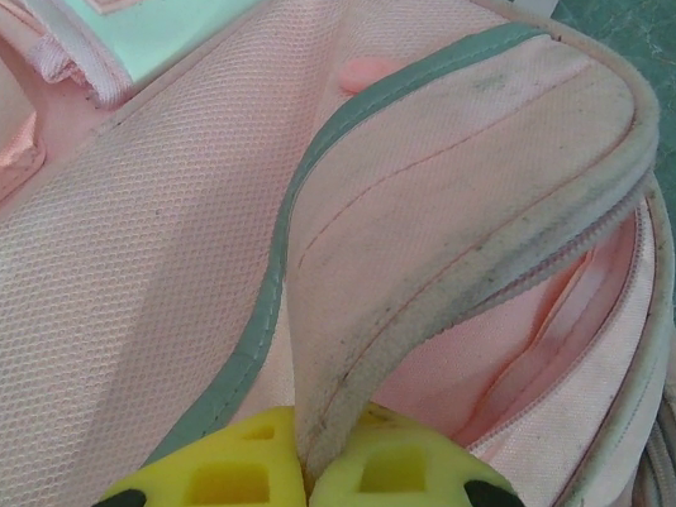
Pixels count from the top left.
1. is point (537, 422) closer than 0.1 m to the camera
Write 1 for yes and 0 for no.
0
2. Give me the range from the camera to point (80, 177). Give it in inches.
6.0 in
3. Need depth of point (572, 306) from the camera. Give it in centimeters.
17.9 cm
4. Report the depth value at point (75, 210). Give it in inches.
5.8 in
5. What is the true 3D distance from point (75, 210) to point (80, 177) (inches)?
0.4 in
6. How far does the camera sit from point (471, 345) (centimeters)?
17.7 cm
